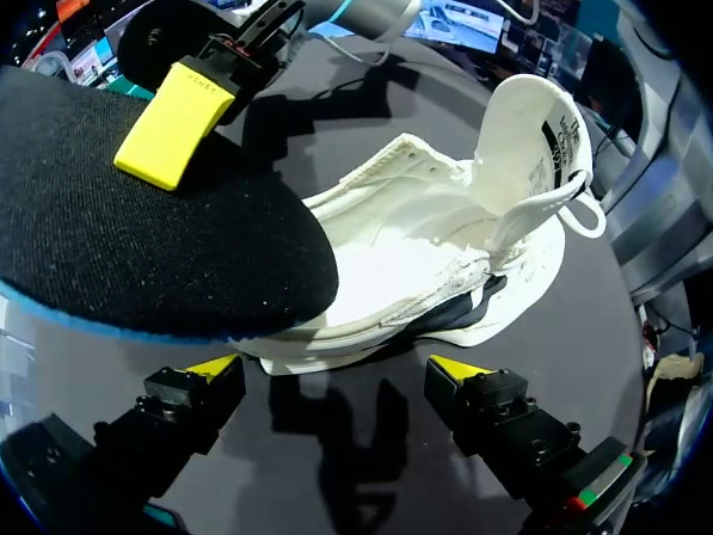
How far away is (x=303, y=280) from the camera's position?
8.0cm

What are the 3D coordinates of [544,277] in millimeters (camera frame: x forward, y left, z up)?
(159, -148, -8)

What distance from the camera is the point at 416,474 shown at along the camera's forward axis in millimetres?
140

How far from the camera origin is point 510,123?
0.268 feet

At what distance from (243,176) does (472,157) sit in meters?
0.30

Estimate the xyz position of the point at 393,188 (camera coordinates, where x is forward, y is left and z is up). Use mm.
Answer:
(132, -20, 43)

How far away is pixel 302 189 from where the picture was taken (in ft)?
0.81

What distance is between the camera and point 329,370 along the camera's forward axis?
17.5 cm

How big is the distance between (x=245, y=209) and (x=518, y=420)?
4.26 inches

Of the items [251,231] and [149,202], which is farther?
[251,231]

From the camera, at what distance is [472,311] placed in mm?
140

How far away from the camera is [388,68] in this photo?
408 mm

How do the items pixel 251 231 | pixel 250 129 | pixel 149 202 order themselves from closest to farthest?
pixel 149 202, pixel 251 231, pixel 250 129

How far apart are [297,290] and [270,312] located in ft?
0.05

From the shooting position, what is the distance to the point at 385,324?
0.10 m

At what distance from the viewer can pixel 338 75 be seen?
1.252 feet

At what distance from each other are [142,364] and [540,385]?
0.37m

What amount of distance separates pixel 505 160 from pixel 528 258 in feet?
0.26

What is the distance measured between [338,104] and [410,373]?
0.37 meters

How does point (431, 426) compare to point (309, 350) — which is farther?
point (431, 426)

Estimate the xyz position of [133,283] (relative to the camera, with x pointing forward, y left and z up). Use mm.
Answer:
(36, 45, -3)

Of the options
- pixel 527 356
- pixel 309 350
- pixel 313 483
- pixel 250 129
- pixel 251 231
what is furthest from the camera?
pixel 250 129

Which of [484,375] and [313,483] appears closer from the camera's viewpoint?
[484,375]
